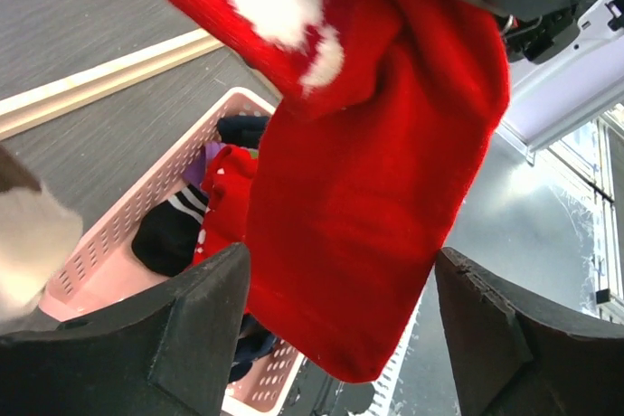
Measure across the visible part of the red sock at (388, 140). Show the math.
Actual size ≈ 8.8 cm
Opposite edges: (253, 183), (507, 103)
Apparent size = √((507 − 253)² + (183 − 103)²) = 266 px
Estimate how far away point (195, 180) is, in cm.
44.6
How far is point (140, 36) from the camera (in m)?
0.52
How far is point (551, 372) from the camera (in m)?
0.06
